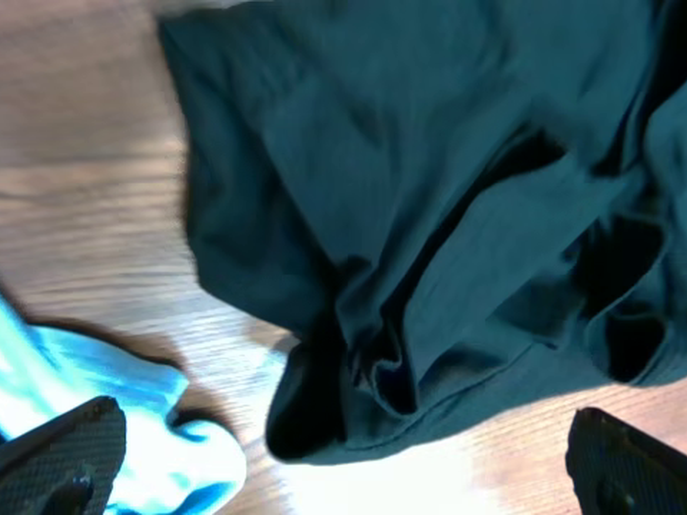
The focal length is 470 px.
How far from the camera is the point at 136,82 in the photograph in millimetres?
171

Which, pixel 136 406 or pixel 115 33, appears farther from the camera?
pixel 136 406

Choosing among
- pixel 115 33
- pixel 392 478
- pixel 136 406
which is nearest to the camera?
pixel 115 33

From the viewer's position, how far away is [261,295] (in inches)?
8.43

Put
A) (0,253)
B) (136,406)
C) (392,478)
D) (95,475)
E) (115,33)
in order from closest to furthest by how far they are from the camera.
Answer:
(95,475)
(115,33)
(0,253)
(136,406)
(392,478)

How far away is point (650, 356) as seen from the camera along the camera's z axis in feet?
0.837

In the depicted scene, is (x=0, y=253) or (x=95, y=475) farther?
(x=0, y=253)

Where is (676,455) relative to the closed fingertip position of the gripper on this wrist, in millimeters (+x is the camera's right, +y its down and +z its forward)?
(50, -4, -26)

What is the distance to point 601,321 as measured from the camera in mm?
256

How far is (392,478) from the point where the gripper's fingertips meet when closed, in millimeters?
248

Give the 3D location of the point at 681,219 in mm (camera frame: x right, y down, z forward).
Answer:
(177, -20, 238)

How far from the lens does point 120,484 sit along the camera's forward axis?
242 millimetres

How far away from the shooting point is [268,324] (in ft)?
0.763

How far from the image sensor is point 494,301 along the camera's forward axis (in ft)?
0.667

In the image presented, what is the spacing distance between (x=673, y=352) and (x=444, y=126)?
0.206 metres

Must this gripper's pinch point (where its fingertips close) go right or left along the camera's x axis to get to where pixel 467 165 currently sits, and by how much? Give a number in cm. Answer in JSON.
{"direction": "right", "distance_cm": 4.7}

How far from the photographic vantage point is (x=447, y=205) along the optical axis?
0.592 ft

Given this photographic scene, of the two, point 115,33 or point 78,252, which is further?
point 78,252

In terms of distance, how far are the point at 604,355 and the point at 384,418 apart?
0.477 ft

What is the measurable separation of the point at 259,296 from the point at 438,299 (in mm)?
81

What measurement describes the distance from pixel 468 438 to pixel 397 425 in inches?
5.21

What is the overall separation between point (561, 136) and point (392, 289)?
0.098 meters

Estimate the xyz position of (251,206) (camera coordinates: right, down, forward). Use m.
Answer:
(-0.038, -0.021, 0.192)

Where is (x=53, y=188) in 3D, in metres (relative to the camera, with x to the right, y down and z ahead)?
(-0.113, -0.027, 0.182)

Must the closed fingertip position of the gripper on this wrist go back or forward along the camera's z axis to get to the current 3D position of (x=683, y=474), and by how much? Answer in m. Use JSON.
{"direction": "back", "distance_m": 0.031}

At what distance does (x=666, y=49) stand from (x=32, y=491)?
0.260m

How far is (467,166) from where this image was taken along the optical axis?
0.586 feet
